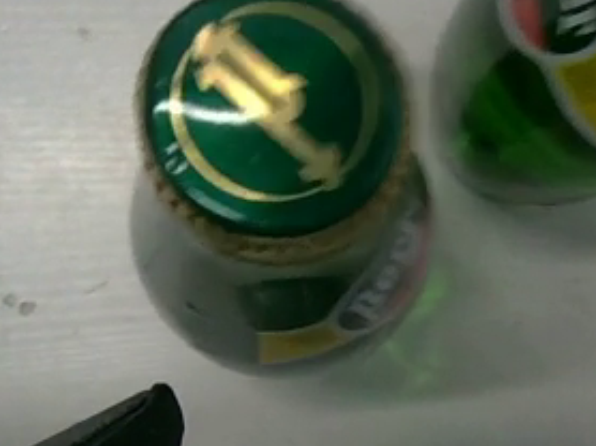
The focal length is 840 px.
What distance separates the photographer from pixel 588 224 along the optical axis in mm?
269

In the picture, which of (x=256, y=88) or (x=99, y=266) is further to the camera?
(x=99, y=266)

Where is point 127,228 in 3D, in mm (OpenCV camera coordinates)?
(-50, 2, 266)

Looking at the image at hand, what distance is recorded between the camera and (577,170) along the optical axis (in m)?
0.190

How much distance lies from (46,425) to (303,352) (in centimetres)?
13.5

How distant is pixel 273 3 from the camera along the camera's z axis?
0.085 metres

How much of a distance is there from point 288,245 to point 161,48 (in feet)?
0.072

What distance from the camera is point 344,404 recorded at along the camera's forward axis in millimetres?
262

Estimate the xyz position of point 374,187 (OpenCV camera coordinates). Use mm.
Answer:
(8, -3, 84)

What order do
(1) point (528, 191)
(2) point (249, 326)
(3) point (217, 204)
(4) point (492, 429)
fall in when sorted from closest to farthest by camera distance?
(3) point (217, 204) < (2) point (249, 326) < (1) point (528, 191) < (4) point (492, 429)

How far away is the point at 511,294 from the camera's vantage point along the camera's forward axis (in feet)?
0.873

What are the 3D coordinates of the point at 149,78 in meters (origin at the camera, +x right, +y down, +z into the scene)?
(-0.014, -0.013, 0.085)

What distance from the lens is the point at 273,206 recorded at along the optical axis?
0.083 metres

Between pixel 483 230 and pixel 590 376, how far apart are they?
0.060 m

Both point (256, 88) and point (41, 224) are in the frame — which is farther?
point (41, 224)

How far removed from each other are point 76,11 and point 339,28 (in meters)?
0.206

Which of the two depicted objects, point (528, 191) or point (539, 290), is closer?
point (528, 191)

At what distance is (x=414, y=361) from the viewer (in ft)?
0.864

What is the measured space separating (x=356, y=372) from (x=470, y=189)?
0.068m

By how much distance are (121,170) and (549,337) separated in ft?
0.473

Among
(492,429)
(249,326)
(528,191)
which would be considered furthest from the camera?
(492,429)

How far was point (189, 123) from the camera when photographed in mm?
83

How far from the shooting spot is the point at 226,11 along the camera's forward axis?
3.34 inches
